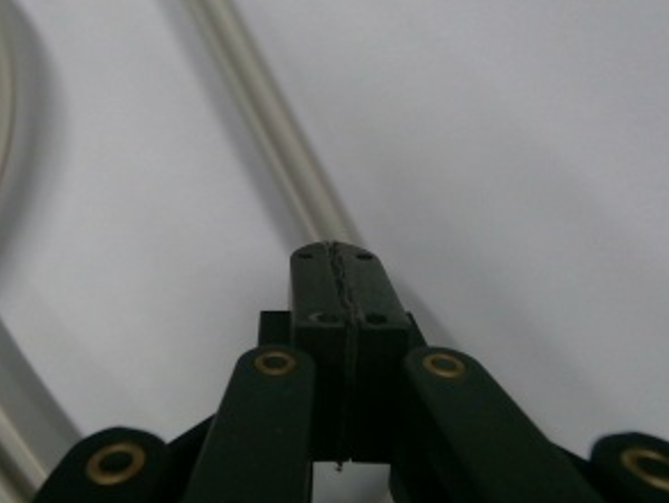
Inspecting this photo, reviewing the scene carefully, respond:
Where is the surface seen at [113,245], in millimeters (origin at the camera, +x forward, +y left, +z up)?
(119, 55, 1)

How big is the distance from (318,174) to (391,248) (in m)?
0.028

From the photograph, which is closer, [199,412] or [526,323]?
[199,412]

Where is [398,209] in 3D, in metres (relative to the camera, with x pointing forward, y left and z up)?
(0.137, -0.017, 0.012)

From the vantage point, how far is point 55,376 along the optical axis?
0.344 feet

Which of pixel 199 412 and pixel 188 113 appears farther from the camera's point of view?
pixel 188 113

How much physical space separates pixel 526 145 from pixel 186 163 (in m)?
0.095

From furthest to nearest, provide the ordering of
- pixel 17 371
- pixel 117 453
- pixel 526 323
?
pixel 526 323 → pixel 17 371 → pixel 117 453

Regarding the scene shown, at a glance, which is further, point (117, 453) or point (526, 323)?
point (526, 323)

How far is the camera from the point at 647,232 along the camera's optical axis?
142mm

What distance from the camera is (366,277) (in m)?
0.090

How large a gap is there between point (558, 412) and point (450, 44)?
4.15 inches

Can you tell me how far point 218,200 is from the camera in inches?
5.01

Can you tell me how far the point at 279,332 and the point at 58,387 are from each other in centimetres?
5.7

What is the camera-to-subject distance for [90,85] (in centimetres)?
14.0

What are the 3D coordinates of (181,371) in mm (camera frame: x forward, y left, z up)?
(109, 34, -27)

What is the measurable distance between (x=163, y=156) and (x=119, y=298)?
0.138 ft

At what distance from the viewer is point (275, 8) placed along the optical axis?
0.148 m

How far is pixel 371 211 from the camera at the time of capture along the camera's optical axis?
5.38 inches

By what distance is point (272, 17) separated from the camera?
14.7cm

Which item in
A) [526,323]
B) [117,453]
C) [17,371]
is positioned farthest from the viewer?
[526,323]

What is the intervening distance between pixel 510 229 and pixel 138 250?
0.322ft

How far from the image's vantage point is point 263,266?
12.3 centimetres
